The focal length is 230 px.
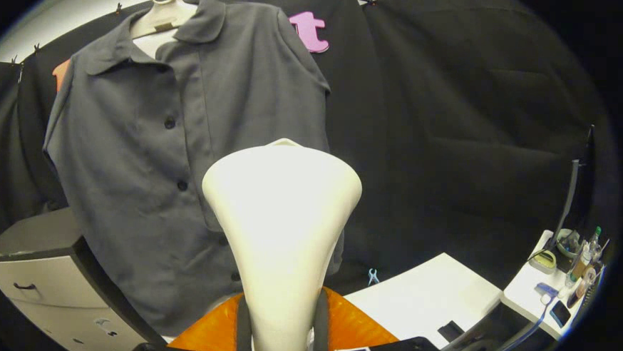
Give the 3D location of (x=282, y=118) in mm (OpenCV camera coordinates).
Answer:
(-38, -93, 317)

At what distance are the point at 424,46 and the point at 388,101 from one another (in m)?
0.436

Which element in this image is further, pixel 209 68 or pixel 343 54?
pixel 343 54

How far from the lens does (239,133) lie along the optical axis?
30.8 centimetres

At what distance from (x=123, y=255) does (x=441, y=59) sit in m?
1.388

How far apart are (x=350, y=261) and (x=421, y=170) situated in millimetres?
783

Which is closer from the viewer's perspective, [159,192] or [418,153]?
[159,192]

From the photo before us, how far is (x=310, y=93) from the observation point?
30.1 cm

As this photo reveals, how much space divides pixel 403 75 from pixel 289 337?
1.275 meters

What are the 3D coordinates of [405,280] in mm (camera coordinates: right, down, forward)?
(348, 411, 707)

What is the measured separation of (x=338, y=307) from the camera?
102 millimetres

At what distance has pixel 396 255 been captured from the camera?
1.297 meters

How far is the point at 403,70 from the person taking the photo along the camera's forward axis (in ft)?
3.395

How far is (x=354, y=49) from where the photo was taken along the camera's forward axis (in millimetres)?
1037

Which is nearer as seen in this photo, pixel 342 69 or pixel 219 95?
pixel 219 95

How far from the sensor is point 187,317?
0.289 m

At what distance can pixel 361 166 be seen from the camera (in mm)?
1224

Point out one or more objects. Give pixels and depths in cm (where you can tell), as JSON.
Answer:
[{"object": "pale hanger", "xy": [164, 16]}, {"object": "shirt", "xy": [154, 167], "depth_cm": 26.3}]
